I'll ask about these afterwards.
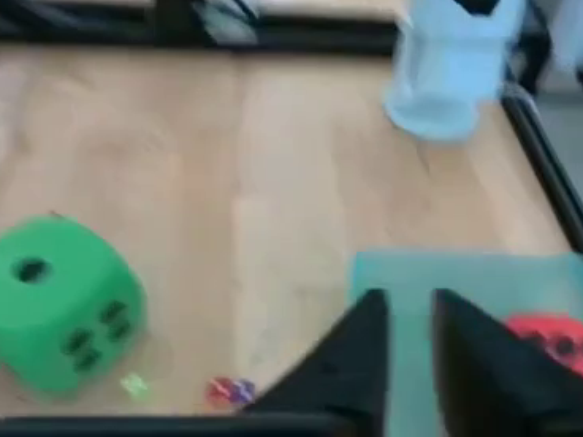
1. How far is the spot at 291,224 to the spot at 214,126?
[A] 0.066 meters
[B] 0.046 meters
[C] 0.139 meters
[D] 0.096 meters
[C]
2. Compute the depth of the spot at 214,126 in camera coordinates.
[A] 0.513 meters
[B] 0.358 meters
[A]
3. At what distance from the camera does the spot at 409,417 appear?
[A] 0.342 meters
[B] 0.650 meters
[A]
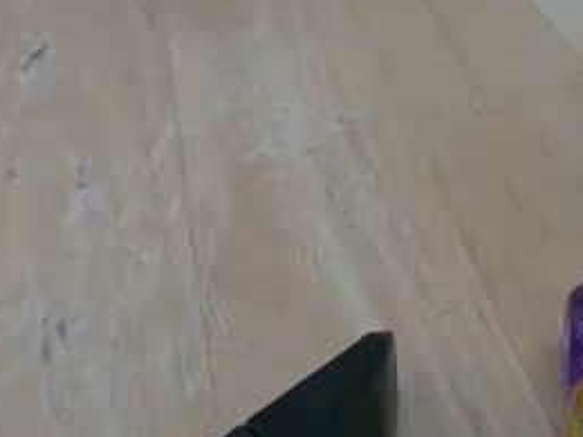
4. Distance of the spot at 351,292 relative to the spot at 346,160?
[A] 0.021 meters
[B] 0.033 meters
[B]
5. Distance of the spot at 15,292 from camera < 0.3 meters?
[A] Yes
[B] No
[A]
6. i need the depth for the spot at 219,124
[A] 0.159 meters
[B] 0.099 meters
[A]
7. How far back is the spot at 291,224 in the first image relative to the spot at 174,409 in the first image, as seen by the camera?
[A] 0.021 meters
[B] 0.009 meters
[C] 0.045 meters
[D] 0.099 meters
[D]
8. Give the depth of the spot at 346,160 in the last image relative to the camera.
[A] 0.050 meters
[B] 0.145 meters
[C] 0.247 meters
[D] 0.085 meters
[B]
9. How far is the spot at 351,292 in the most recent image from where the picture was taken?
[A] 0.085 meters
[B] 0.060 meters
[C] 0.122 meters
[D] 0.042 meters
[C]
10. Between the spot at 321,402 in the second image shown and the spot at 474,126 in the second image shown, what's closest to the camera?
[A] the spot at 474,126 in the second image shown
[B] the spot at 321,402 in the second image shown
[B]
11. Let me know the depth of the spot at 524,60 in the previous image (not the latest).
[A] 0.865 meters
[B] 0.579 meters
[B]
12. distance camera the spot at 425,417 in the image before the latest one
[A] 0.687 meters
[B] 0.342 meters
[B]
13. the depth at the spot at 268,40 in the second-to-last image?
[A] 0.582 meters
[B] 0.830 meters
[A]
